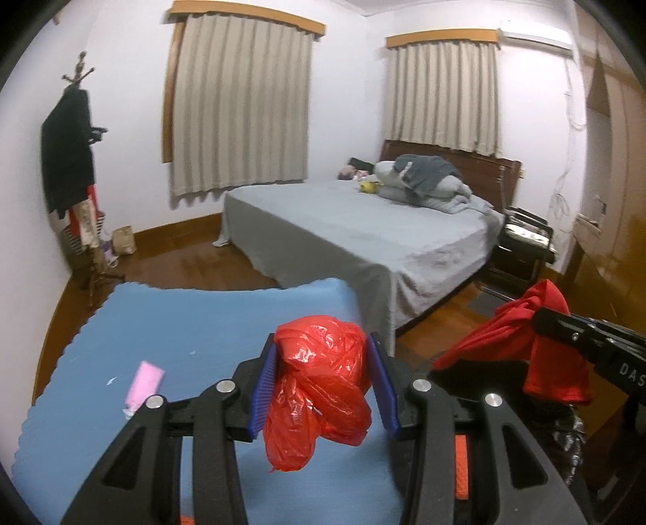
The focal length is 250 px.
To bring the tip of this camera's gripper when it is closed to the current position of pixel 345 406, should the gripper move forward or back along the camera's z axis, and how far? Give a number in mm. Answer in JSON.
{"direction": "back", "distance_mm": 37}

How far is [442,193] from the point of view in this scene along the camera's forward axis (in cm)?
155.8

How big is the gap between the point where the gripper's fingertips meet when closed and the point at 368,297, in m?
0.798

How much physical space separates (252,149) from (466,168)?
7.352ft

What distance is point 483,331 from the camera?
14.8cm

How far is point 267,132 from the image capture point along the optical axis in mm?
2261

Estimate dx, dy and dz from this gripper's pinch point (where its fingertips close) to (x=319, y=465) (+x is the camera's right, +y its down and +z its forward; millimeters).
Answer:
(-3, 178, 85)

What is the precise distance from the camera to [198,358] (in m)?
0.342

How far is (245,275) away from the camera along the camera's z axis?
163.1 cm

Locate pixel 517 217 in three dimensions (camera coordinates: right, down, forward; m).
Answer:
(1.346, -0.396, 1.278)

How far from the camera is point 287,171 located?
263.2cm

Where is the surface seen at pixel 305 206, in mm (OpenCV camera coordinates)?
(-103, -398, 1402)

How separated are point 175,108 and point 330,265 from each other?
207.1 cm

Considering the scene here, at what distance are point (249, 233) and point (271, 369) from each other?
1.703 m

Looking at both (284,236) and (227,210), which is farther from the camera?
(227,210)

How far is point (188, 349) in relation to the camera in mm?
354

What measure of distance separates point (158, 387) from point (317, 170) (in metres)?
3.050

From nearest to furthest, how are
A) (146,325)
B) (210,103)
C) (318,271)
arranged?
1. (146,325)
2. (318,271)
3. (210,103)

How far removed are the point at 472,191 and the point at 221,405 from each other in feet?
8.923

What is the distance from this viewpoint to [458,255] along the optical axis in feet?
3.981

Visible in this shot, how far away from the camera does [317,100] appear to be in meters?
2.432

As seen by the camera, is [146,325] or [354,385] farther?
[146,325]

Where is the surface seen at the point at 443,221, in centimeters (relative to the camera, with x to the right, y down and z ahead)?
(74.0, -32.8, 135.6)

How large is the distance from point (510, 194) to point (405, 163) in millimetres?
1191

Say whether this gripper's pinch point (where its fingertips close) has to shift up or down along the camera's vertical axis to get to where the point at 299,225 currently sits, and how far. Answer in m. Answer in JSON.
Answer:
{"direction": "up", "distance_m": 0.281}

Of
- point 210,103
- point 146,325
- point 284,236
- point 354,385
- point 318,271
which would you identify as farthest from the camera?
point 210,103

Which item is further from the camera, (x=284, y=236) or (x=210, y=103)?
(x=210, y=103)
